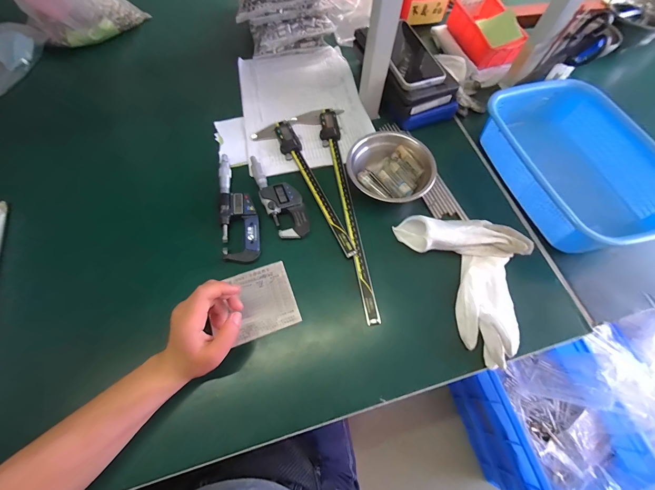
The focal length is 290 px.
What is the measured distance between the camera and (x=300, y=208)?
0.44 metres

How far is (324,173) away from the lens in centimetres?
48.0

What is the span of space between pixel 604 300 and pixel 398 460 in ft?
2.51

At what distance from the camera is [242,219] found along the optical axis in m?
0.43

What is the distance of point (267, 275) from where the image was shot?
0.40m

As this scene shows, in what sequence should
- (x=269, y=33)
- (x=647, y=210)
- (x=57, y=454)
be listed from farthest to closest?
(x=269, y=33)
(x=647, y=210)
(x=57, y=454)

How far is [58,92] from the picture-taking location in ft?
1.85

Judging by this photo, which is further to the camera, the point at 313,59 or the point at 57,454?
the point at 313,59

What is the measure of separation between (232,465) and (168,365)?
0.616 feet

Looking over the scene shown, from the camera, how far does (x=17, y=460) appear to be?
26.0 cm

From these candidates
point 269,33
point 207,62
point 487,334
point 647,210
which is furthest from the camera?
point 207,62

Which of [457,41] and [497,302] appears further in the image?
[457,41]

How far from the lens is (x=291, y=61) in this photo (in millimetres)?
582

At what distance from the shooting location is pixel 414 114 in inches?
19.19

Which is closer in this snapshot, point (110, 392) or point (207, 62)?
point (110, 392)

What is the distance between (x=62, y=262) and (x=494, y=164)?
0.78 metres

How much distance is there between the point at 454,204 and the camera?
451 mm

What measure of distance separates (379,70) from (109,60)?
1.818 feet

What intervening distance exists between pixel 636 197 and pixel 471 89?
12.24 inches

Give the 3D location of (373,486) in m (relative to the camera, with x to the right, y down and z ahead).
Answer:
(0.134, 0.714, 0.865)

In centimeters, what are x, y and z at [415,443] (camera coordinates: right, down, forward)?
(26.9, 60.6, 89.4)

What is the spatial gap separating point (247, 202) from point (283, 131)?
150 millimetres

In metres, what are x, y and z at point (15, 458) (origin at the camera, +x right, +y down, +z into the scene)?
(-0.280, 0.191, 0.263)
